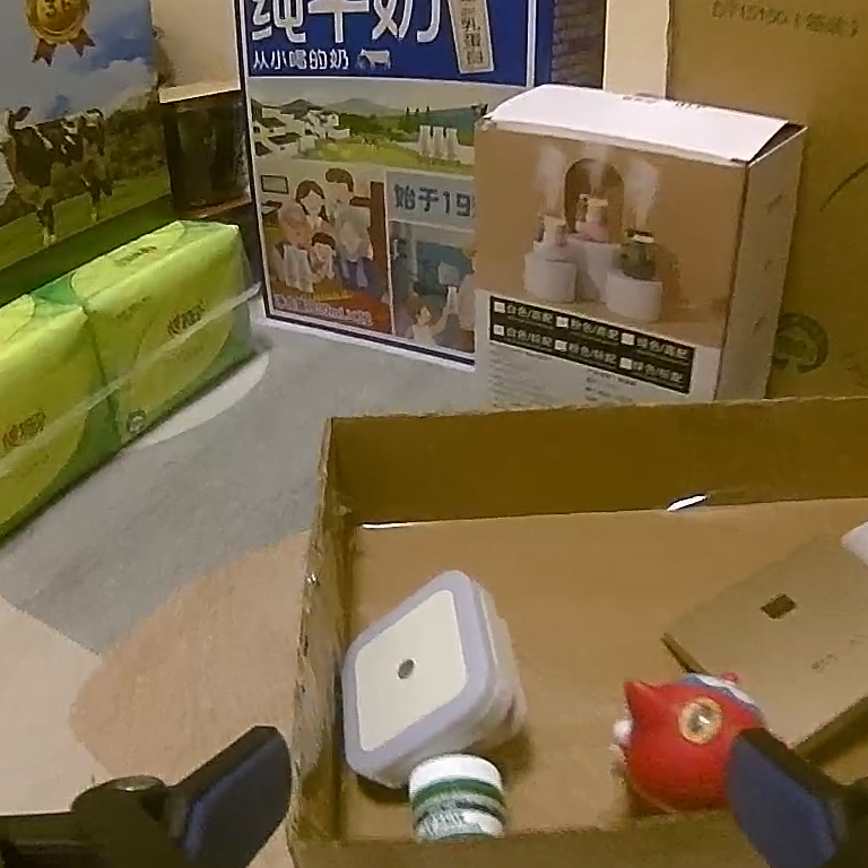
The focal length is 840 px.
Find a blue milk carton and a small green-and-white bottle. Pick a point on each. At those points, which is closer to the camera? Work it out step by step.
Blue milk carton: at (410, 103), depth ≈ 44.6 cm
Small green-and-white bottle: at (459, 796), depth ≈ 25.6 cm
Depths: 25.6 < 44.6
Closer to the camera: small green-and-white bottle
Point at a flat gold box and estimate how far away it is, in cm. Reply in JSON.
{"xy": [810, 634], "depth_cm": 31.2}
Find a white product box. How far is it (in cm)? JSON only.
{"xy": [635, 248], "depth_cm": 35.8}
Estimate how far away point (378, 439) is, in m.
0.374
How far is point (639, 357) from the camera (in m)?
0.389
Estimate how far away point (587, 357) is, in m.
0.403
